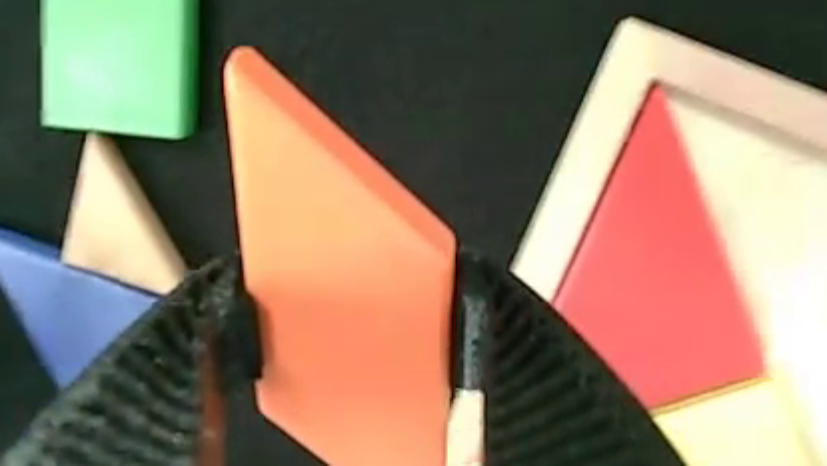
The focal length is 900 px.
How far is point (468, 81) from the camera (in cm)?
21.0
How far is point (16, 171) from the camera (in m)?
0.231
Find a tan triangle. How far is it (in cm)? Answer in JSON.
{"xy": [116, 239], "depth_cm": 22.8}
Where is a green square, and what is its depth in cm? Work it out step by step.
Position in the image: (120, 39)
Endpoints: (42, 57), (194, 57)
Apparent size = 194 - 42 = 152 px
Real size ≈ 3.6 cm
Depth = focal length * real size / apparent size = 900 * 3.6 / 152 = 21.3 cm
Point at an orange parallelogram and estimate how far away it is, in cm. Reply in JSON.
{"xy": [348, 259], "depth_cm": 11.9}
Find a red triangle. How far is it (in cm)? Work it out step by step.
Position in the image: (650, 293)
Endpoints: (560, 289), (714, 229)
Apparent size = sqrt((714 - 560)^2 + (289 - 229)^2) = 165 px
Real size ≈ 3.8 cm
Depth = focal length * real size / apparent size = 900 * 3.8 / 165 = 20.7 cm
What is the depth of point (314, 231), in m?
0.118
